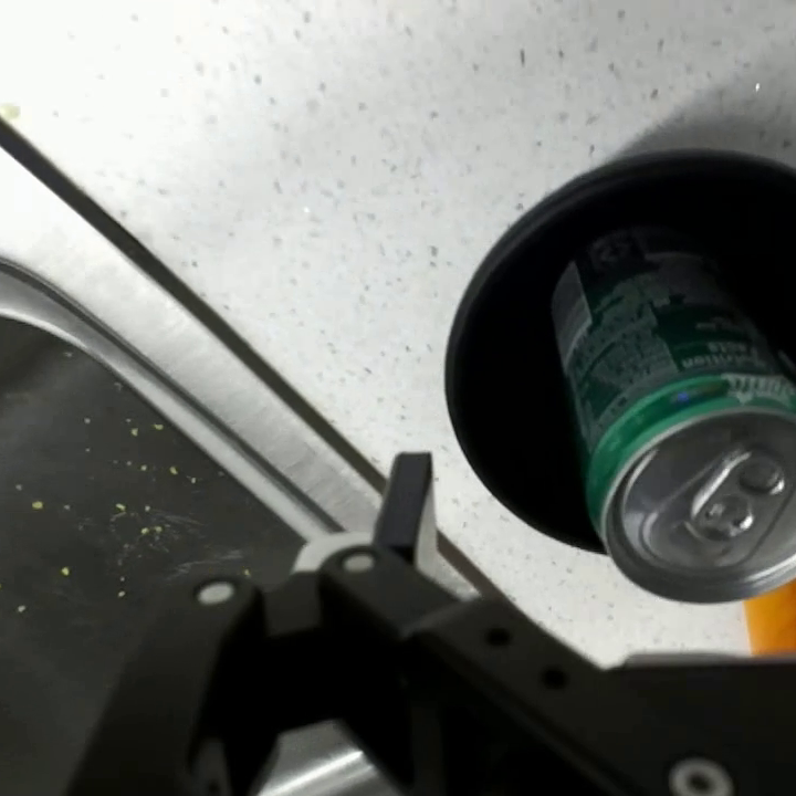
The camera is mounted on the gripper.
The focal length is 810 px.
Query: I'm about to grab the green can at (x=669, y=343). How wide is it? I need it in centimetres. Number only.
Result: 5.4
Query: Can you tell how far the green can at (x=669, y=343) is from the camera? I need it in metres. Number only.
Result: 0.187
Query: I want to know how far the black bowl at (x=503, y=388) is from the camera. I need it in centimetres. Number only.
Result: 25.0
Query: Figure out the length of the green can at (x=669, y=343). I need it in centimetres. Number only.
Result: 10.1
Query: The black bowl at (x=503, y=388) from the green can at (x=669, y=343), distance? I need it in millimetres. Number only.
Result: 74
